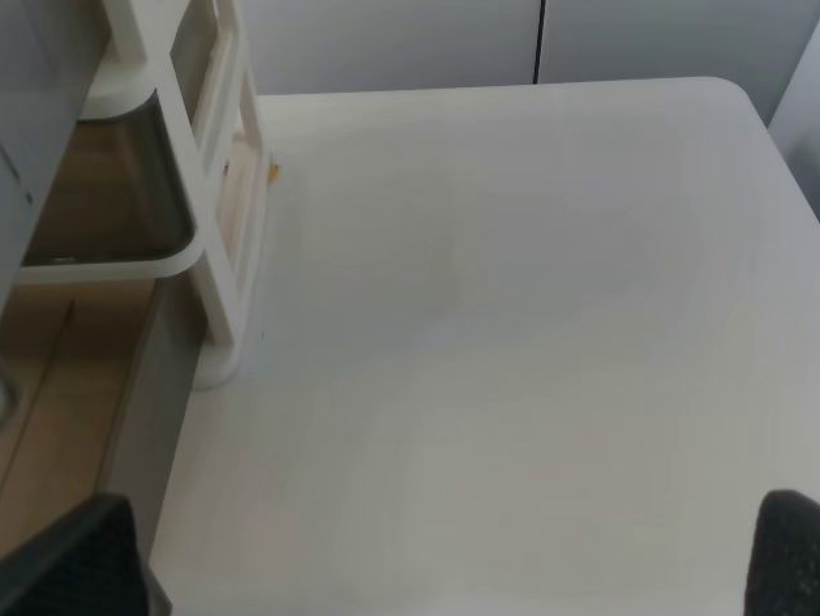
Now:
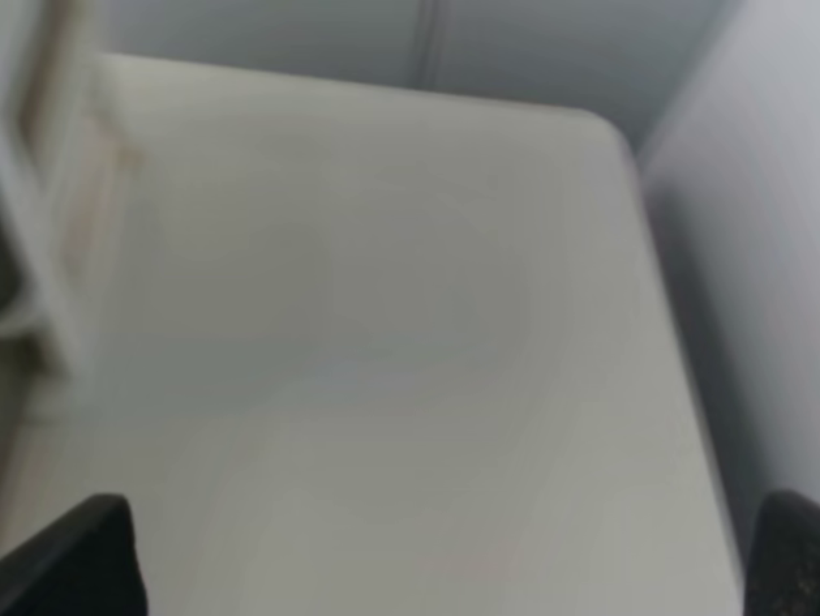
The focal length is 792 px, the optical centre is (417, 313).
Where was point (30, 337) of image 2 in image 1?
[193, 288]
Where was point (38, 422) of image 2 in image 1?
[209, 386]
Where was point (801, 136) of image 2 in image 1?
out of view
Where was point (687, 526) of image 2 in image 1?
out of view
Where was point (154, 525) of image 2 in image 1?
on the gripper
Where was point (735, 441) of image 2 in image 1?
out of view
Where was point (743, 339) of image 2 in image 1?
out of view
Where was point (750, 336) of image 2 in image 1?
out of view
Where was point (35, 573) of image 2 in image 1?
on the gripper
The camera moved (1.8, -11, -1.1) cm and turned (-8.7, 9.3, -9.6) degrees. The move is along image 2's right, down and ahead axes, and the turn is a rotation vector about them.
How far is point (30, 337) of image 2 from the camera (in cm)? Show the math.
Match in image 1: (193, 288)
Lens distortion: small
Corrected for the turn = (193, 288) rotated by (8.7, -9.3, 9.6) degrees = (59, 109)
Parallax in y = 109 - 337 = -228 px
Pixels from centre = 109 - 313 = -204 px
Depth = (focal length * move down - pixels from centre * move ahead) / parallax = (792 * (-11) - (-204) * (-1.1)) / (-228) = (-8712 - 224.4) / (-228) = -8936.4 / (-228) = 39.2 cm
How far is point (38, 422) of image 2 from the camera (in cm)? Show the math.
Match in image 1: (209, 386)
Lens distortion: small
Corrected for the turn = (209, 386) rotated by (8.7, -9.3, 9.6) degrees = (65, 217)
Parallax in y = 217 - 422 = -205 px
Pixels from centre = 217 - 313 = -96 px
Depth = (focal length * move down - pixels from centre * move ahead) / parallax = (792 * (-11) - (-96) * (-1.1)) / (-205) = (-8712 - 105.6) / (-205) = -8817.6 / (-205) = 43.0 cm
